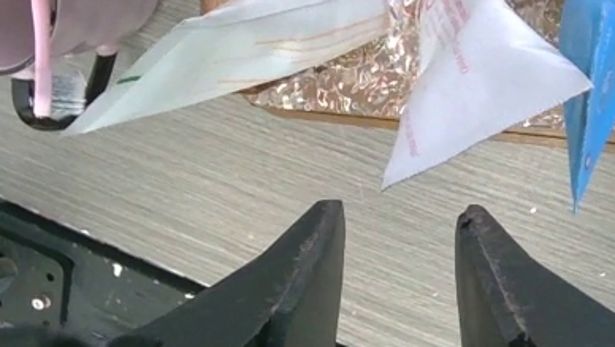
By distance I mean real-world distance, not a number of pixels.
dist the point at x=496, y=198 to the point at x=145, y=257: 234 mm
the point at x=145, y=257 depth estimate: 463 mm
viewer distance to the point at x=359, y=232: 392 mm
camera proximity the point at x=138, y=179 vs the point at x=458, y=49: the point at x=458, y=49
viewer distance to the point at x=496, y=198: 351 mm
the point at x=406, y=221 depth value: 377 mm
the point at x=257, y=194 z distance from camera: 411 mm
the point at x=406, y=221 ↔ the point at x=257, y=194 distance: 91 mm
